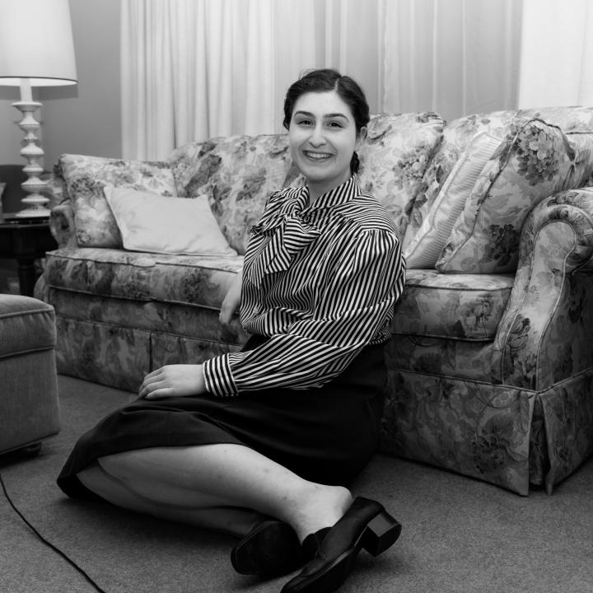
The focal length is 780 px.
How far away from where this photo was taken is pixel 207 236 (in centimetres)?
281

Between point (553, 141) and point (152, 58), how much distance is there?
2626 millimetres

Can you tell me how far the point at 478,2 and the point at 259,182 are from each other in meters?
0.99

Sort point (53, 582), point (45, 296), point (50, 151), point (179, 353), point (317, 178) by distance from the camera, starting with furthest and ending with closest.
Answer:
point (50, 151), point (45, 296), point (179, 353), point (317, 178), point (53, 582)

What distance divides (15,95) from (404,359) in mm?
3465

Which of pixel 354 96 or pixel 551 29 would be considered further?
pixel 551 29

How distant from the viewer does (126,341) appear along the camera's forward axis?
8.54ft

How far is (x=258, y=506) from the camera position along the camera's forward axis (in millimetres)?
1399

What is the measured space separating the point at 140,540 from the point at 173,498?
0.38ft

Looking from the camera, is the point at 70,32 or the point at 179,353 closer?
the point at 179,353

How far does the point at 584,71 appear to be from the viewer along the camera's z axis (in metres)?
2.47

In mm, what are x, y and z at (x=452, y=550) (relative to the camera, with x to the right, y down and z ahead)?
(288, 469, 1447)

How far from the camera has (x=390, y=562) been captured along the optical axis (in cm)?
140

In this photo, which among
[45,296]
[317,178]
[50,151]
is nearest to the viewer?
[317,178]

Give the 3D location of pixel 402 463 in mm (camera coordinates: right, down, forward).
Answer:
(258, 406, 1908)

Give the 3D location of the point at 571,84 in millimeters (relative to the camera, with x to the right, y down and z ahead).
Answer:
(873, -674, 2492)

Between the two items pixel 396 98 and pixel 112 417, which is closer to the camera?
pixel 112 417

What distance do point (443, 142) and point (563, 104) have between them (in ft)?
1.40

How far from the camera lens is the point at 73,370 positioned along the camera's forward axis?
9.22 feet

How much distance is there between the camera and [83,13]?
4.34m

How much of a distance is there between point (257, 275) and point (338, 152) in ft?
1.04

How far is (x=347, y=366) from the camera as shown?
1610 millimetres

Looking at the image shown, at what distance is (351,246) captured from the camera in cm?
155
